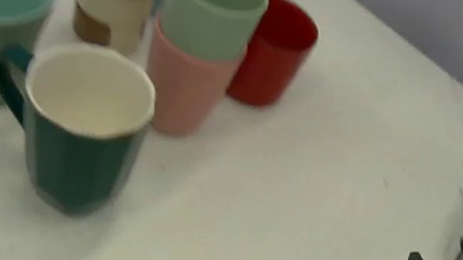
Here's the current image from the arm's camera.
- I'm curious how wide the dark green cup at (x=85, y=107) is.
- About 0.089 metres.
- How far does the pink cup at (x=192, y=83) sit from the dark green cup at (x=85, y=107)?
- Straight line: 0.093 metres.
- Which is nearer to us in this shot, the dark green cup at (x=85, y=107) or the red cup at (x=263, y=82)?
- Closer: the dark green cup
